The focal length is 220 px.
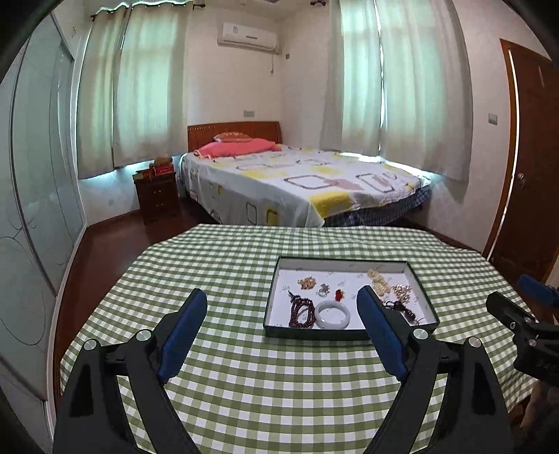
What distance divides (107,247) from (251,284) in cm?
187.4

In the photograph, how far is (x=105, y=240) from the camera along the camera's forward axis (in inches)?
63.40

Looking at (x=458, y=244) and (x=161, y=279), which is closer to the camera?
(x=161, y=279)

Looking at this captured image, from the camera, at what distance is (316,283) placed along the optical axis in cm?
46.8

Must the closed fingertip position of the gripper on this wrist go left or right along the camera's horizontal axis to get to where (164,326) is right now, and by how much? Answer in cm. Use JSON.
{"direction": "left", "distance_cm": 5.2}

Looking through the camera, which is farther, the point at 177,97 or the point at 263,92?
the point at 263,92

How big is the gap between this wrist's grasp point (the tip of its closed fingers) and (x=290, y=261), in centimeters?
37.8

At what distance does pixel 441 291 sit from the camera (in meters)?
0.411

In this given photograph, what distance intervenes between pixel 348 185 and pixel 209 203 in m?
1.097

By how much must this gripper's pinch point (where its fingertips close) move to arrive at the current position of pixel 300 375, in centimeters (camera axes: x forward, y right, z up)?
(14.3, 2.9, -18.0)

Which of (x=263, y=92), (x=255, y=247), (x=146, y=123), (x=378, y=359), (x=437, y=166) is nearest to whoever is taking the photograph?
(x=378, y=359)

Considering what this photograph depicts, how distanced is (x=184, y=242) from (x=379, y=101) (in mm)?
2029

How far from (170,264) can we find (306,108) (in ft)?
8.548

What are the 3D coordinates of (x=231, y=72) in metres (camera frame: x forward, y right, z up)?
(2.178, -0.670, 2.120)

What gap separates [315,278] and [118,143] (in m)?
2.357

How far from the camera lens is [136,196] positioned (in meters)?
2.051

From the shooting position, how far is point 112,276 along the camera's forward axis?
1.172 metres

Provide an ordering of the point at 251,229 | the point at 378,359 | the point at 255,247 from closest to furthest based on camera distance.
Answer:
the point at 378,359 < the point at 255,247 < the point at 251,229

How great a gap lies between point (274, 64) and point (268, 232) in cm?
301.6

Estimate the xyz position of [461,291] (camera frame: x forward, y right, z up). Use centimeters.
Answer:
(39.9, 46.7, -15.1)

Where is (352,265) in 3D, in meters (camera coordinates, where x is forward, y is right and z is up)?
(0.494, 0.168, -0.077)

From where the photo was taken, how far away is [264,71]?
2.418 metres

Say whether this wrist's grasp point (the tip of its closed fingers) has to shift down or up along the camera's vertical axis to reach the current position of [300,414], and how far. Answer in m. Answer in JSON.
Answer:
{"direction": "down", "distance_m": 0.211}

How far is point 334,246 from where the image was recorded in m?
0.605

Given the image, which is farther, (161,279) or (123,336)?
(161,279)

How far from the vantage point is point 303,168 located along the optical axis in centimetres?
134.4

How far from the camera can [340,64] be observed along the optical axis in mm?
1680
